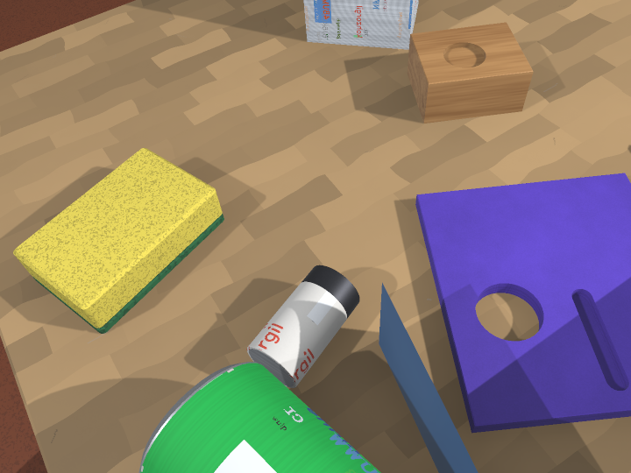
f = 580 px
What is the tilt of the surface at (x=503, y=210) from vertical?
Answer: roughly 90°
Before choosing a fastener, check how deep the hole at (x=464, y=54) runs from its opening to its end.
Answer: roughly 0.2 inches
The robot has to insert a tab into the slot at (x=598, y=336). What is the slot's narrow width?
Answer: roughly 0.4 inches
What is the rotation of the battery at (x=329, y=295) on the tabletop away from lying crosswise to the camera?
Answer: roughly 55°
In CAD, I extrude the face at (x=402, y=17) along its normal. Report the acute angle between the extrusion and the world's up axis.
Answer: roughly 90°
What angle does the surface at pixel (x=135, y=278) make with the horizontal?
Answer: roughly 90°
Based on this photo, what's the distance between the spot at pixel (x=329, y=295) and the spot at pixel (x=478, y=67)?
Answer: roughly 8.3 inches
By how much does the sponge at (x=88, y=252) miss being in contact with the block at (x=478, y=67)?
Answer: roughly 6.5 inches
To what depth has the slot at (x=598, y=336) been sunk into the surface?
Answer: roughly 0.3 inches
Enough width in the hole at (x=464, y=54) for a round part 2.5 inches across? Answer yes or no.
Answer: no
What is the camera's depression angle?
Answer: roughly 53°
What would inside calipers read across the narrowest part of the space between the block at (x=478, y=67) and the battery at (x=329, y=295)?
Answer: roughly 6.4 inches
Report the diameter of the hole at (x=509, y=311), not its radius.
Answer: roughly 1.4 inches
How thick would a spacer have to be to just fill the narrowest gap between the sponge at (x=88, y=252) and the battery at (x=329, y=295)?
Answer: roughly 3.2 inches
